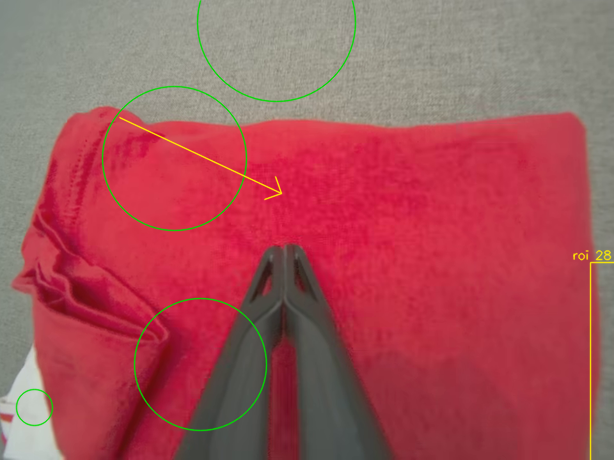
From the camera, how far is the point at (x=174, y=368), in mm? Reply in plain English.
107mm, roughly.
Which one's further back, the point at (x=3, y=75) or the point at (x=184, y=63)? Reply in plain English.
I'd go with the point at (x=3, y=75).
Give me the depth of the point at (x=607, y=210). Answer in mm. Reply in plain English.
115mm or so.
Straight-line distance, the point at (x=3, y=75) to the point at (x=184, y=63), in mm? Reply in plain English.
They're about 203mm apart.
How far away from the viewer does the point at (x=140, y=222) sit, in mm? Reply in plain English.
124mm from the camera.
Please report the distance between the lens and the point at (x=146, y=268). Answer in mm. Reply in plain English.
It's roughly 116mm from the lens.
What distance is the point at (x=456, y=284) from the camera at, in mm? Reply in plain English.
It's about 100mm away.
